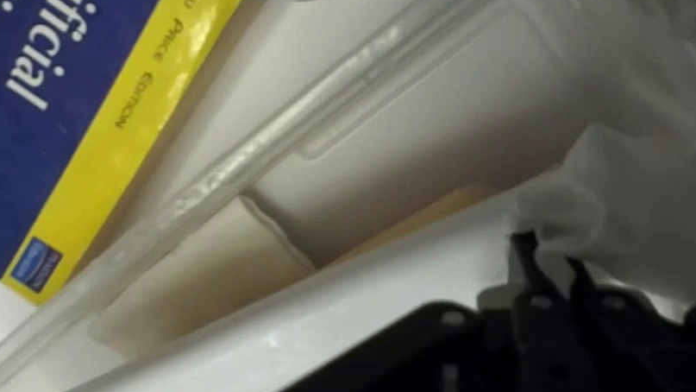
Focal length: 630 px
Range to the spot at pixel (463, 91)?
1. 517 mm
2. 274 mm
2
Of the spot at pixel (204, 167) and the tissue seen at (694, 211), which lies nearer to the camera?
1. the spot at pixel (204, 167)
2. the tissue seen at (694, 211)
2
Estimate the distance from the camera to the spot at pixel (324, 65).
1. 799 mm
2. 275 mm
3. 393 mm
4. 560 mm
2
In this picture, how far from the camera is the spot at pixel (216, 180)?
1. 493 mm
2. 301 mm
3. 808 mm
2
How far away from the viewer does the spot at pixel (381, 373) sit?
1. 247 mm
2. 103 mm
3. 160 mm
2
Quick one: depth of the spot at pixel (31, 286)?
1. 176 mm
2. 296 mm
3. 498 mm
2
